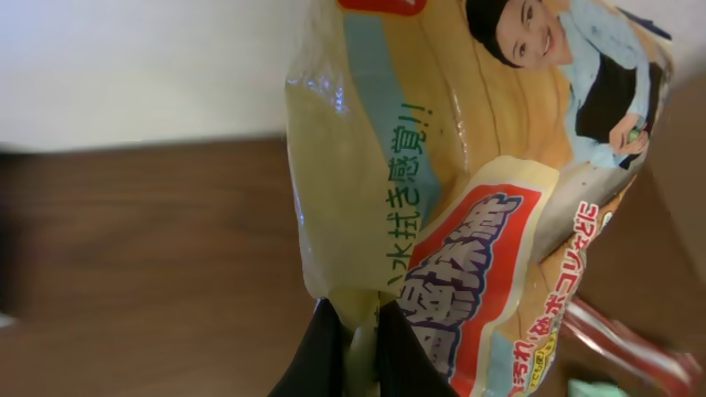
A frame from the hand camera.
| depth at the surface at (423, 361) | 6.1cm |
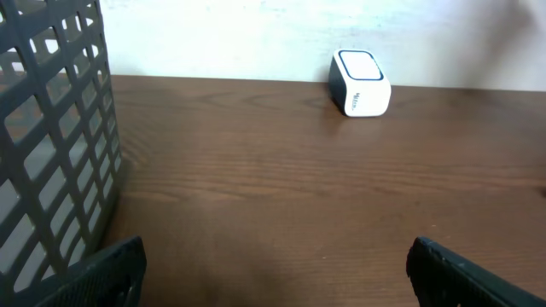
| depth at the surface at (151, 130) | 40.4cm |
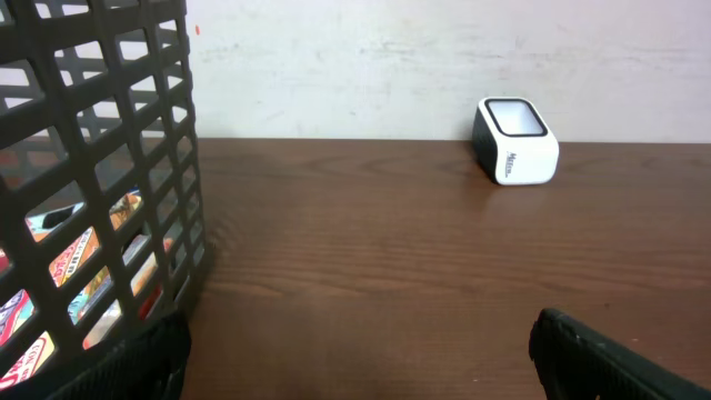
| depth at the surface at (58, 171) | 13.2cm |
